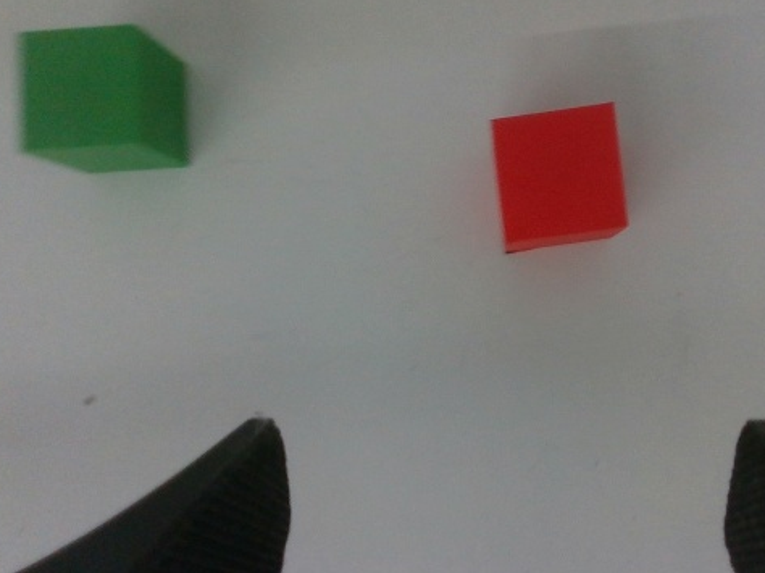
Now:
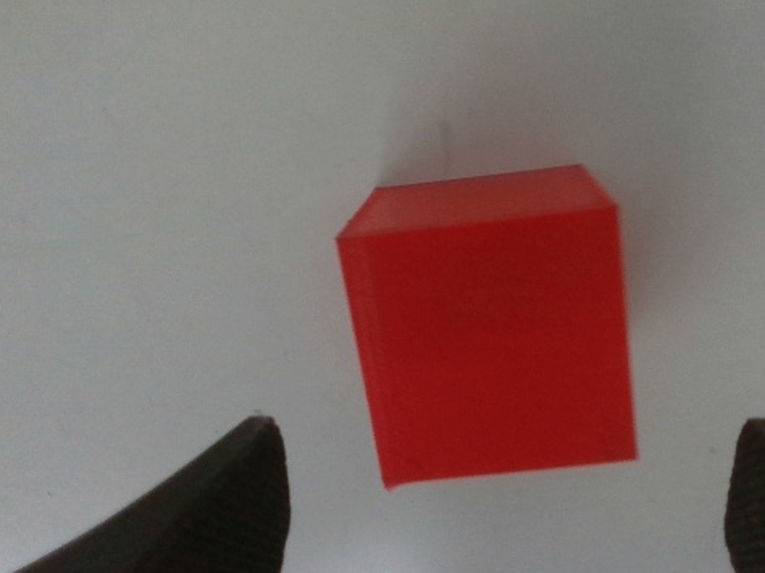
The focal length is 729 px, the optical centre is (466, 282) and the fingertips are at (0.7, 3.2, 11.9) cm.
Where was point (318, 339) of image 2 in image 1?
[461, 228]
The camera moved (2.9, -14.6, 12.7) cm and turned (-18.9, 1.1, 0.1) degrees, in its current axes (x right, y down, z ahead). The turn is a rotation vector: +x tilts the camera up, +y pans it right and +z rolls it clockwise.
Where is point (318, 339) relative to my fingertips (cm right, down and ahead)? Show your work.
Match in image 1: (461, 228)
Lens distortion: small
Without the rotation = (461, 228) rotated by (18.9, -1.1, -0.1) degrees = (446, -30)
Parallax in y = -30 - 339 = -369 px
Pixels from centre = -30 - 282 = -312 px
Depth = (focal length * move down - pixels from centre * move ahead) / parallax = (729 * (-14.6) - (-312) * 12.7) / (-369) = (-10643.4 - (-3962.4)) / (-369) = -6681 / (-369) = 18.1 cm
Right of the camera = (x - centre x) * depth / focal length = (318 - 466) * 18.1 / 729 = -3.7 cm
Down from the camera = (y - centre y) * depth / focal length = (339 - 282) * 18.1 / 729 = 1.4 cm
Offset = (right, down, depth) - fingertips = (-3.7, 1.4, 18.1) - (0.7, 3.2, 11.9) = (-4.4, -1.8, 6.2) cm
Between the fingers? no
